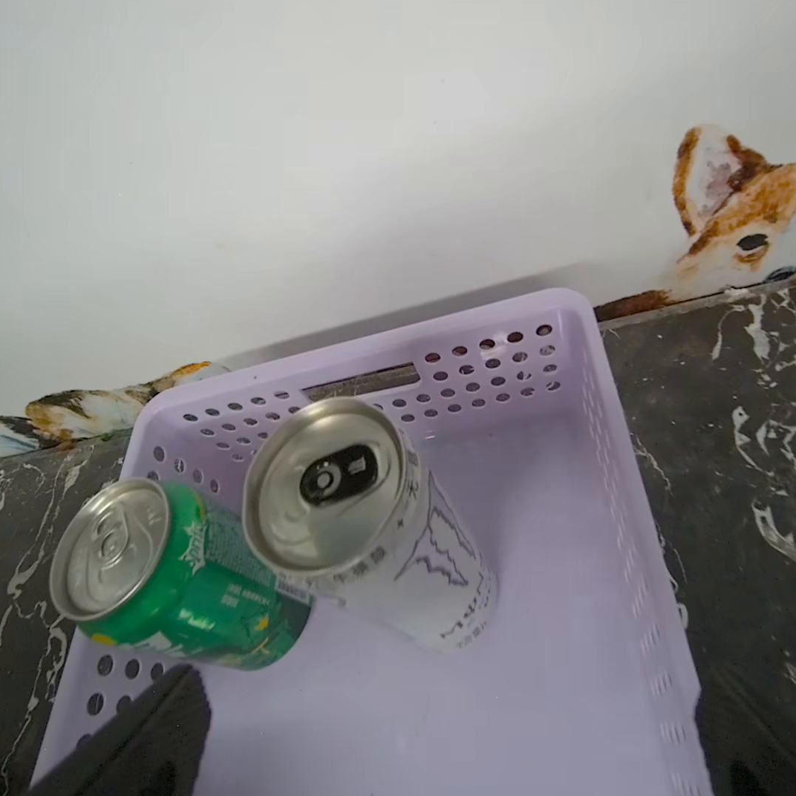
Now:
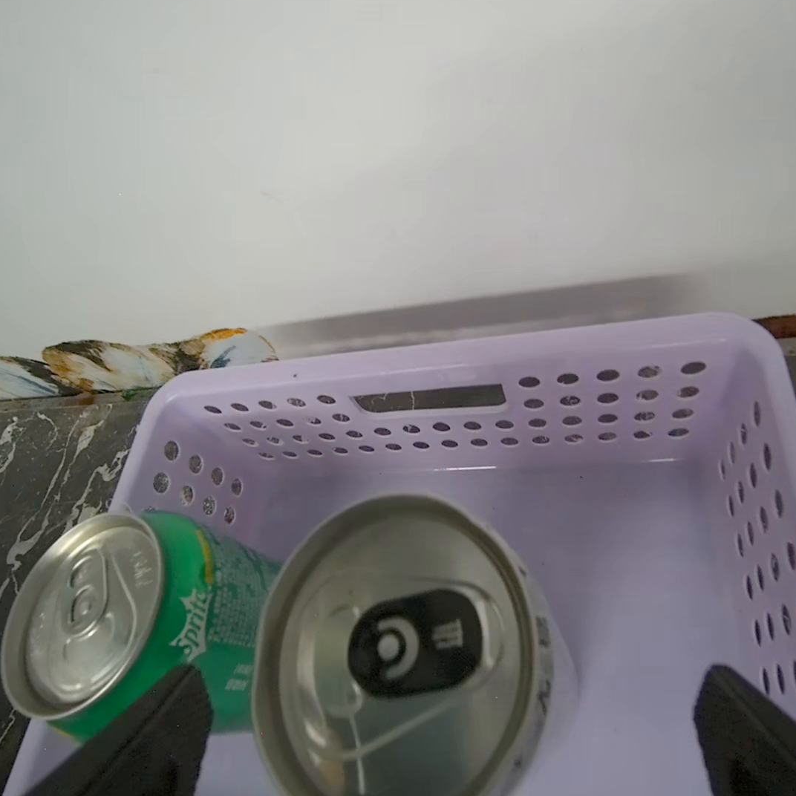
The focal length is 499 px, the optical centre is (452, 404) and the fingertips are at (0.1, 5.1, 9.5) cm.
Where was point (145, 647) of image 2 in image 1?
[160, 561]
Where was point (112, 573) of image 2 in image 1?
[130, 520]
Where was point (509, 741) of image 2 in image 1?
[394, 511]
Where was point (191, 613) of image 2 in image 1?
[193, 538]
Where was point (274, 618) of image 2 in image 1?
[252, 486]
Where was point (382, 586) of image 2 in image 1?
[317, 453]
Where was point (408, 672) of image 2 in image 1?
[335, 489]
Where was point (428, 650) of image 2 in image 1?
[346, 476]
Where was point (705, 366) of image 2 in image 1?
[551, 327]
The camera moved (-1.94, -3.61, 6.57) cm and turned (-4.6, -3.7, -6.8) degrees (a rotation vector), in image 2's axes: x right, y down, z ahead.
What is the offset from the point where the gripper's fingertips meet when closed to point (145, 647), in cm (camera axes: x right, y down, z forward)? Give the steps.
In image 1: (160, 561)
Lens distortion: small
With the camera's turn undone = (160, 561) rotated by (4.6, 3.7, 6.8) degrees = (193, 482)
Disparity in y = 482 - 647 = -165 px
Pixels from centre = 482 - 404 = 78 px
Depth = (focal length * move down - pixels from centre * move ahead) / disparity = (499 * (-3.61) - 78 * 6.57) / (-165) = (-1801.39 - 512.46) / (-165) = -2313.85 / (-165) = 14.0 cm
Right of the camera ≈ -8.6 cm
Down from the camera ≈ 6.3 cm
From the fingertips = (right, down, depth) - fingertips = (-8.6, 6.3, 14.0) - (0.1, 5.1, 9.5) = (-8.7, 1.2, 4.5) cm
Between the fingers? no
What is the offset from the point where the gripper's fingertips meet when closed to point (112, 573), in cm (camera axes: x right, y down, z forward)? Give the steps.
In image 1: (130, 520)
Lens distortion: small
With the camera's turn undone = (130, 520) rotated by (4.6, 3.7, 6.8) degrees = (169, 440)
Disparity in y = 440 - 573 = -133 px
Pixels from centre = 440 - 404 = 36 px
Depth = (focal length * move down - pixels from centre * move ahead) / disparity = (499 * (-3.61) - 36 * 6.57) / (-133) = (-1801.39 - 236.52) / (-133) = -2037.91 / (-133) = 15.3 cm
Right of the camera ≈ -10.4 cm
Down from the camera ≈ 4.8 cm
From the fingertips = (right, down, depth) - fingertips = (-10.4, 4.8, 15.3) - (0.1, 5.1, 9.5) = (-10.5, -0.3, 5.8) cm
Between the fingers? no
